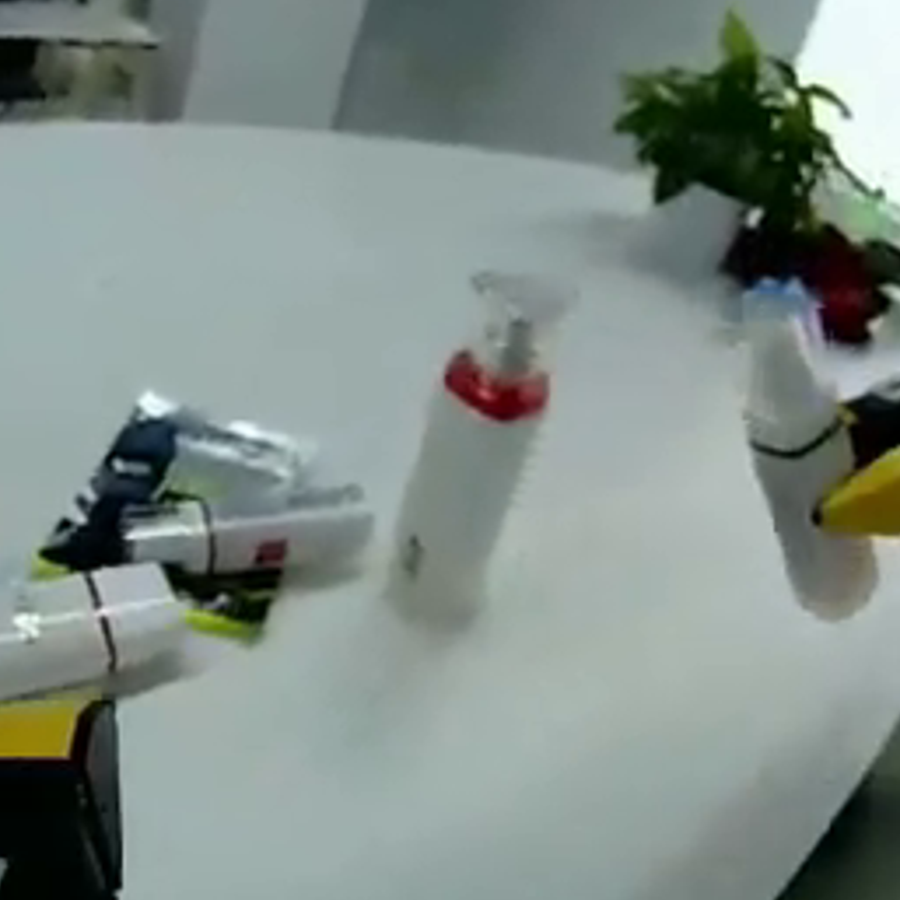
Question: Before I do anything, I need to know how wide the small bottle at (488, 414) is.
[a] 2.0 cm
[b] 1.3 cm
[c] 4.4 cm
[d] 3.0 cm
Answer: c

